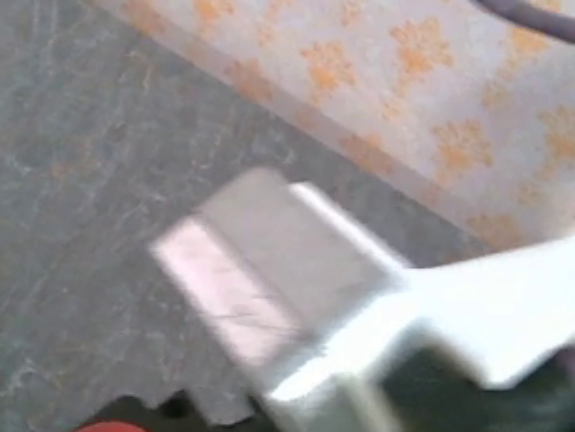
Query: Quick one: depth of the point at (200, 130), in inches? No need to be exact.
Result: Roughly 25 inches from the viewpoint.
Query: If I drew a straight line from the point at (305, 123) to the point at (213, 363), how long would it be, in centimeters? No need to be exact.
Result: Around 33 centimeters.
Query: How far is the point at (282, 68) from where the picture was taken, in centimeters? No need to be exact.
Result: Estimated at 73 centimeters.
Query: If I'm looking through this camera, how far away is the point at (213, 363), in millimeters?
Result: It's about 478 millimeters away.
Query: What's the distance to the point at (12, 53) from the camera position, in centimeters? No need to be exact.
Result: Somewhere near 64 centimeters.
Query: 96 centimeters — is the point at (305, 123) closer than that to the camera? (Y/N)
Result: Y.
